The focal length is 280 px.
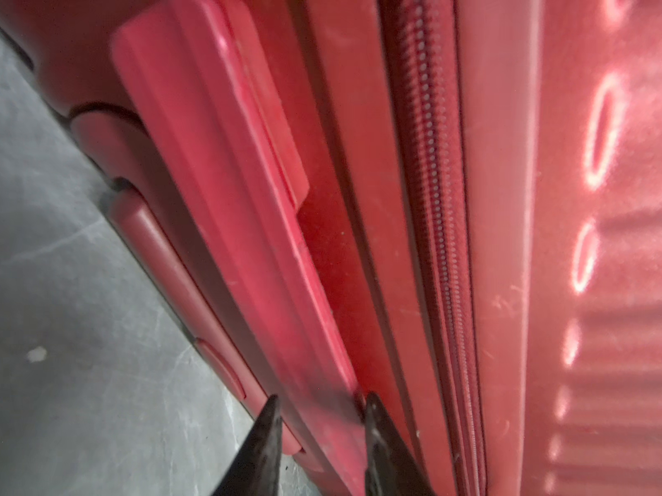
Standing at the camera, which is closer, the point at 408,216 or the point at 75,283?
the point at 408,216

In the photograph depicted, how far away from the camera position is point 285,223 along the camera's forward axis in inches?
2.55

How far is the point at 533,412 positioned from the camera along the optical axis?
0.102 metres

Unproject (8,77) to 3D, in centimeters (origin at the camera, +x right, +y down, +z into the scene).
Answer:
(-10.8, -5.3, 9.0)

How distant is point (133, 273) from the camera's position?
0.392 feet

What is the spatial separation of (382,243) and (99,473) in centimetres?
12.6

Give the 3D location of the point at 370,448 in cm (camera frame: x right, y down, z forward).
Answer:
(1.1, 5.3, 7.7)

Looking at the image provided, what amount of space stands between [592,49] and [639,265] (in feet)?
0.163

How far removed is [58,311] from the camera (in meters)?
0.093

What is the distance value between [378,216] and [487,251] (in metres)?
0.028

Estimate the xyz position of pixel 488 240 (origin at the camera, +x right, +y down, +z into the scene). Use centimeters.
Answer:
(3.8, -0.2, 6.7)

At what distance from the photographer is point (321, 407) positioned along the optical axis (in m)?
0.097

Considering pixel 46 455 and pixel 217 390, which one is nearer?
pixel 46 455

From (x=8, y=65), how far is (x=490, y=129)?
0.148 meters

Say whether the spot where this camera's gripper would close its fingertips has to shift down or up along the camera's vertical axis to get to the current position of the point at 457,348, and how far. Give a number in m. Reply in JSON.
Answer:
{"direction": "up", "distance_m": 0.021}

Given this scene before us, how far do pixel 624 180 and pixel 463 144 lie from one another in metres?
0.035

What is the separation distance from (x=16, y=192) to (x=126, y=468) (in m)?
0.102

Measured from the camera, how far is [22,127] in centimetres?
9.1

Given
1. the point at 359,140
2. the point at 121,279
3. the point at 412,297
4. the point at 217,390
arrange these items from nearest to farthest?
the point at 359,140, the point at 412,297, the point at 121,279, the point at 217,390

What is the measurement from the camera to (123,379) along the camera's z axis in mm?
109

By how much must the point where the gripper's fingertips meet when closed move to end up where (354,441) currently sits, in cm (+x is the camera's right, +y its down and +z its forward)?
(1.1, 1.7, 1.0)

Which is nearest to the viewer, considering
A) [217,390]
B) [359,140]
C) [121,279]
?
[359,140]

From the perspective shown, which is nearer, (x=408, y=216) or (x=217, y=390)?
(x=408, y=216)

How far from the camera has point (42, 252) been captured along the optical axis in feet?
0.299

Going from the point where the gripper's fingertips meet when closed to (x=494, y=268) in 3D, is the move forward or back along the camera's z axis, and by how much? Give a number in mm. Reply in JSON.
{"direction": "back", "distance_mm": 23}

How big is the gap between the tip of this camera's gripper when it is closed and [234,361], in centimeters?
5.3

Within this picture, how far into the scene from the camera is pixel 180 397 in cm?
13.1
